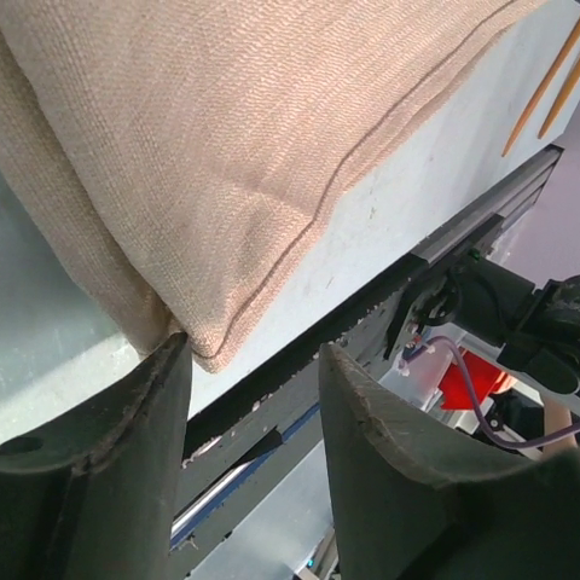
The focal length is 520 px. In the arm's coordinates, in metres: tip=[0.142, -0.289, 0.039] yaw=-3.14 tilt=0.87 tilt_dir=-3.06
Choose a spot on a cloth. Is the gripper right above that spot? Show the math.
Cloth: at (184, 121)
Going straight down, the gripper lands at: (222, 332)
Gap right in the picture ≈ 0.004 m
Gap up in the picture ≈ 0.063 m
Picture right, in the arm's axes = (cos(yaw), sin(yaw)) = (cos(-3.14), sin(-3.14)) = (-1.000, -0.002)
Picture up, in the arm's axes = (-sin(yaw), cos(yaw)) = (0.002, -1.000)
Move = gap right × picture right + gap up × picture up = 0.004 × (-1.000, -0.002) + 0.063 × (0.002, -1.000) = (-0.004, -0.063) m
Target = tip + move = (0.142, -0.289) + (-0.004, -0.063) = (0.138, -0.352) m
Length of the move = √((-0.004)² + (-0.063)²) = 0.063 m
Lined up (within 0.02 m)? 0.063 ≥ 0.02, so no
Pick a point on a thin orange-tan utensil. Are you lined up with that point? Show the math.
Thin orange-tan utensil: at (544, 87)
Going straight down, the gripper lands at: (222, 332)
Gap right in the picture ≈ 0.363 m
Gap up in the picture ≈ -0.059 m (measured in the arm's xy plane; from this camera angle, the point appears above the landing spot)
Picture right, in the arm's axes = (cos(yaw), sin(yaw)) = (cos(-3.14), sin(-3.14)) = (-1.000, -0.002)
Picture up, in the arm's axes = (-sin(yaw), cos(yaw)) = (0.002, -1.000)
Move = gap right × picture right + gap up × picture up = 0.363 × (-1.000, -0.002) + (-0.059) × (0.002, -1.000) = (-0.363, 0.058) m
Target = tip + move = (0.142, -0.289) + (-0.363, 0.058) = (-0.221, -0.231) m
Length of the move = √((-0.363)² + 0.058²) = 0.368 m
Lined up (within 0.02 m)? 0.368 ≥ 0.02, so no
